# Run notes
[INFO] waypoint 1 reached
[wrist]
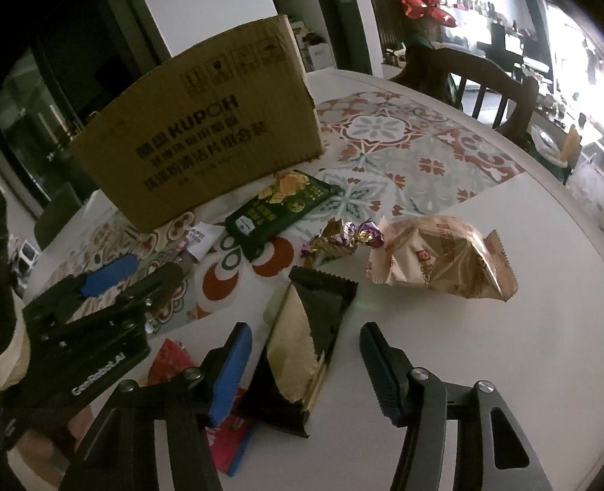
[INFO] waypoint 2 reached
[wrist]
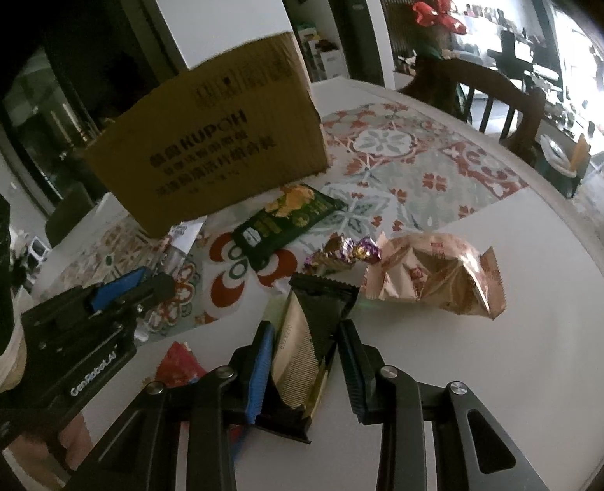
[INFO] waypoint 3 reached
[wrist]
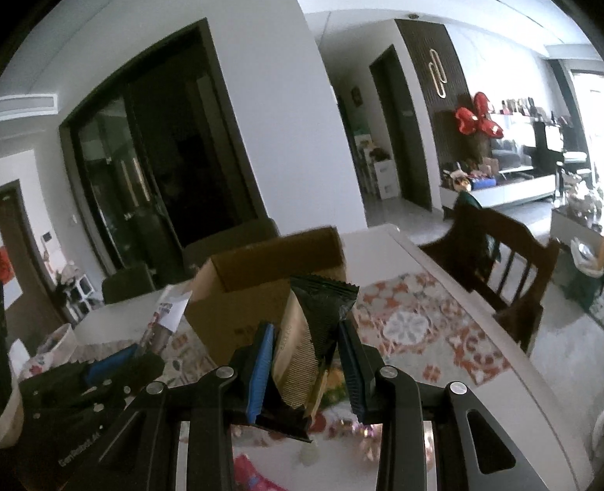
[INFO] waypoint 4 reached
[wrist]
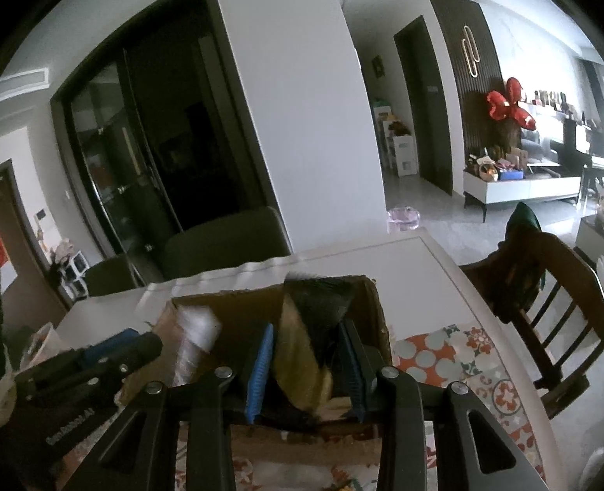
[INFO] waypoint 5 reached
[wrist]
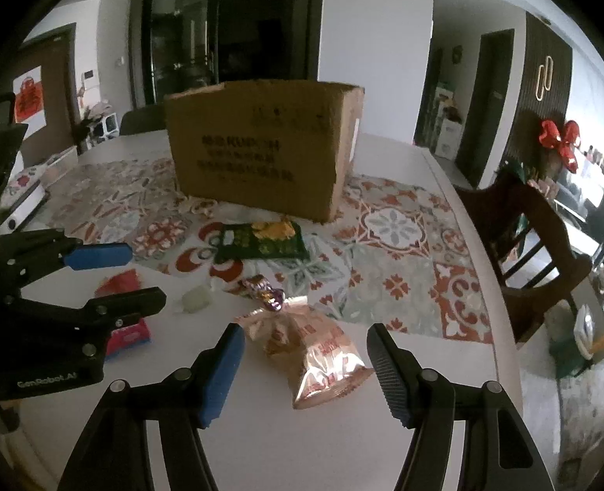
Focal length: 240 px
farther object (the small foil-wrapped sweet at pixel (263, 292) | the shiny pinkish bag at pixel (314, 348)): small foil-wrapped sweet
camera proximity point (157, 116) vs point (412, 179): point (412, 179)
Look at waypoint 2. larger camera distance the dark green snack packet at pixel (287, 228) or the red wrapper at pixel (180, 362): dark green snack packet
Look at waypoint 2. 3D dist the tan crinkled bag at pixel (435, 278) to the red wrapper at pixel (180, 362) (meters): 0.159
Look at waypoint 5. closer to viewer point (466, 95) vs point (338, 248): point (338, 248)
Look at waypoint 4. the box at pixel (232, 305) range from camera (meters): 0.241
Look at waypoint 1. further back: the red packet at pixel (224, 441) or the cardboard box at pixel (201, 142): cardboard box
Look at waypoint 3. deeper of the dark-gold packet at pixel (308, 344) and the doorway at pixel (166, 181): doorway
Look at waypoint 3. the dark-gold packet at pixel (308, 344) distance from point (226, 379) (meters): 0.048
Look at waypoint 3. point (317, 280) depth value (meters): 0.131
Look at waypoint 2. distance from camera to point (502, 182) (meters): 0.170
